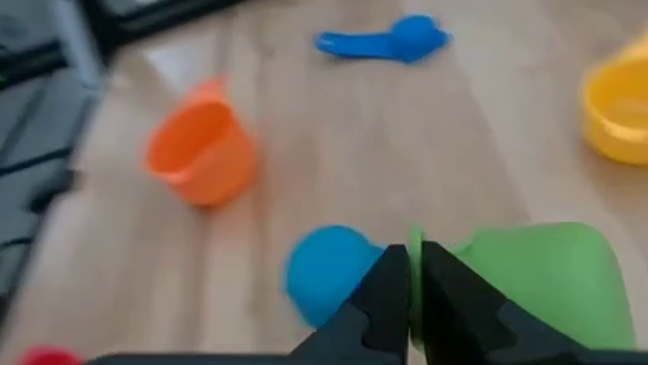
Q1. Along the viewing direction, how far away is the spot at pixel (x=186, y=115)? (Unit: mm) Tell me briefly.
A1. The spot at pixel (x=186, y=115) sits 389 millimetres from the camera.

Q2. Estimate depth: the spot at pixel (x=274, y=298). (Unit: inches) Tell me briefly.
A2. The spot at pixel (x=274, y=298) is at a depth of 12.0 inches.

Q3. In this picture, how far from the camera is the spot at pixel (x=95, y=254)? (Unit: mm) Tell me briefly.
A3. The estimated depth of the spot at pixel (x=95, y=254) from the camera is 396 millimetres.

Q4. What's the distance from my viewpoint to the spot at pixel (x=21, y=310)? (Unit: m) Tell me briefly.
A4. Seen from the camera, the spot at pixel (x=21, y=310) lies at a depth of 0.383 metres.

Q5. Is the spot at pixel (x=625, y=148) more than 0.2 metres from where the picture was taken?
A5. Yep

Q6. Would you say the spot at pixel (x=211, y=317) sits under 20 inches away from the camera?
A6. Yep

